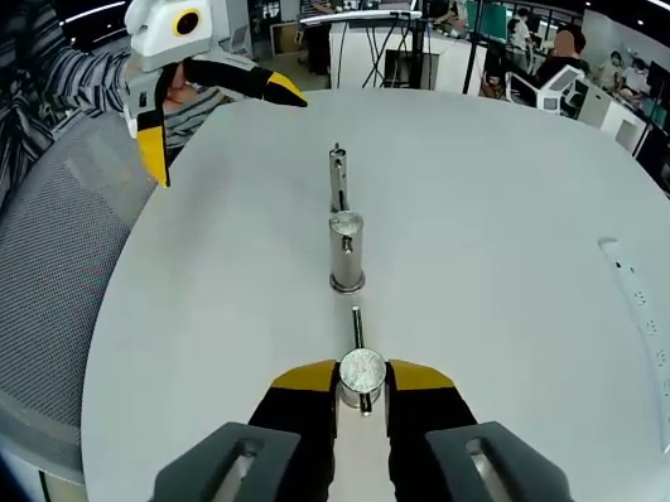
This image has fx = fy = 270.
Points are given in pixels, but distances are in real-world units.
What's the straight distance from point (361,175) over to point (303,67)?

156 in.

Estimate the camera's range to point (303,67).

127 in.

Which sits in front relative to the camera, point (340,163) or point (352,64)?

Point (340,163).

